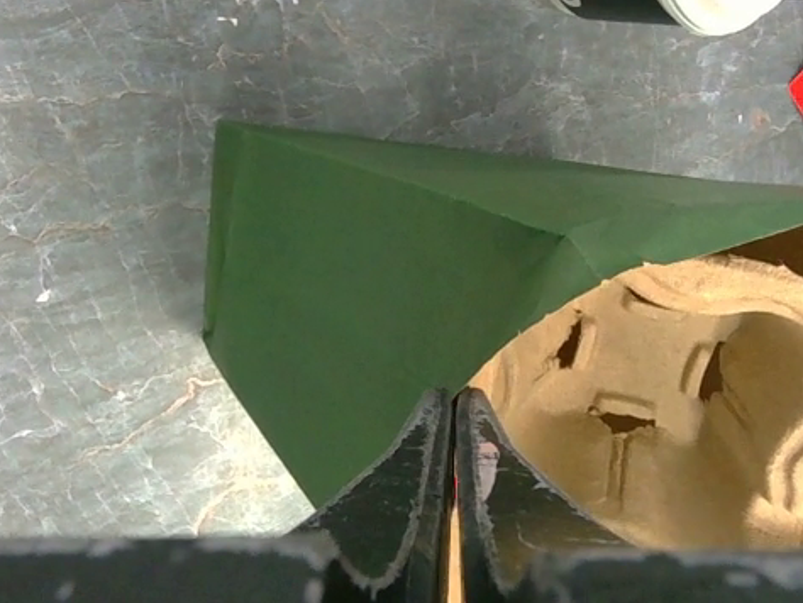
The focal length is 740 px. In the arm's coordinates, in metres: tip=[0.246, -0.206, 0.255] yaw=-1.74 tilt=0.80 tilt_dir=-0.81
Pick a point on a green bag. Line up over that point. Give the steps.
Green bag: at (398, 253)
Where the gripper would land: (188, 237)
Offset right in the picture ≈ 0.011 m
Offset up in the picture ≈ 0.022 m, after correcting for the viewing angle (in raw pixels, the point is below the landing spot)
Picture right, in the arm's axes = (cos(yaw), sin(yaw)) = (cos(-1.74), sin(-1.74)) = (-0.168, -0.986)
Picture up, in the arm's axes = (-sin(yaw), cos(yaw)) = (0.986, -0.168)
Move = offset right · picture right + offset up · picture up = 0.011 · (-0.168, -0.986) + 0.022 · (0.986, -0.168) = (0.020, -0.015) m
Goal = tip + move = (0.246, -0.206) + (0.020, -0.015) = (0.266, -0.221) m
Length of the move = √(0.020² + (-0.015)²) = 0.025 m
Lined up before moving (within 0.02 m)? 0.025 ≥ 0.02, so no
